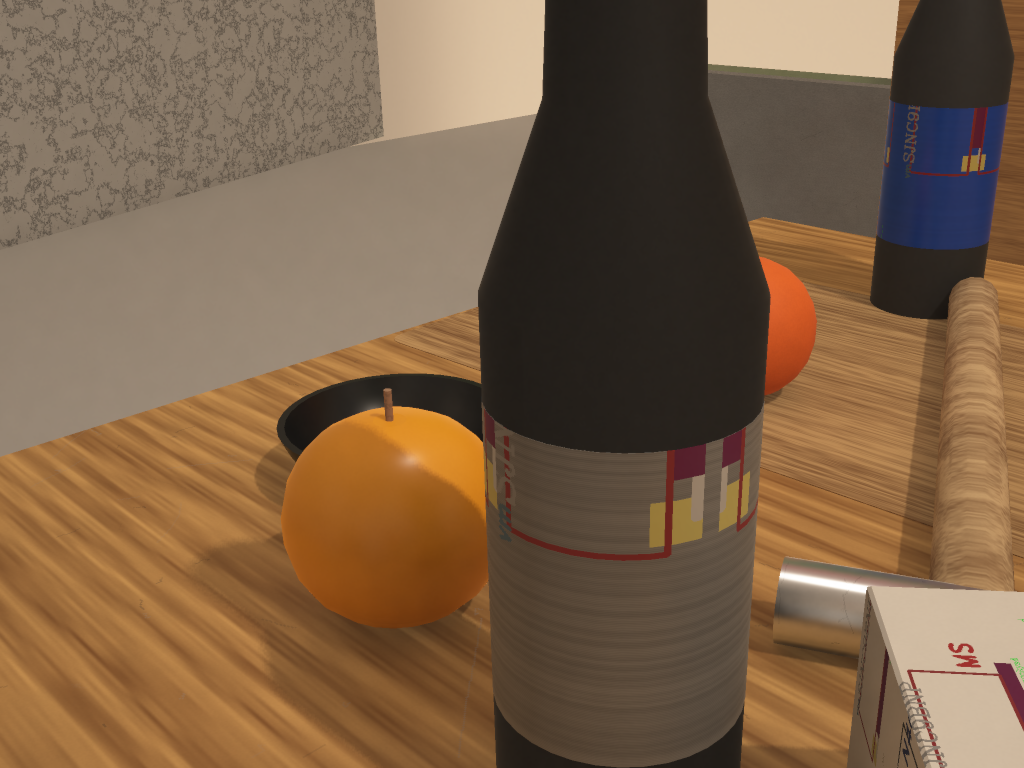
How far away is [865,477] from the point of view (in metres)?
0.447

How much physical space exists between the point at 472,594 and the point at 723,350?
16.5 centimetres

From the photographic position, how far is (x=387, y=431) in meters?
0.341

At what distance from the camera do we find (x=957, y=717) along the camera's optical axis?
20.6 centimetres

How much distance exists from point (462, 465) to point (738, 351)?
0.142 meters

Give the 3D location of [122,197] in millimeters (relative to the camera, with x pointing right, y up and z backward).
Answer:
(-1528, 731, -4382)

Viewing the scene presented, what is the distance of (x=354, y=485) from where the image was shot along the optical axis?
32.8 cm

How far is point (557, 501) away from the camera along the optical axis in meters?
0.221

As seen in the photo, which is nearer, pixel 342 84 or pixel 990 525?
pixel 990 525

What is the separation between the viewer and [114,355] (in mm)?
2906

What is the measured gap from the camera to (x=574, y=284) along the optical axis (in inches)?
8.09

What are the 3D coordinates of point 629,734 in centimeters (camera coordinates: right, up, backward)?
(2.5, -7.4, -23.7)

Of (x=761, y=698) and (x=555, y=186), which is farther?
(x=761, y=698)

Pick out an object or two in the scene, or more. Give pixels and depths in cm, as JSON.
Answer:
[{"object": "hammer", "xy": [962, 496], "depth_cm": 38.0}]

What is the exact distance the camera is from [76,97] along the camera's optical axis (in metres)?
4.115

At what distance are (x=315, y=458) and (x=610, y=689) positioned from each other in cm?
14.0

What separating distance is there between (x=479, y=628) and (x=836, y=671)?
11.0 cm

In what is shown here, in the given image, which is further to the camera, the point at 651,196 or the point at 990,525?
the point at 990,525
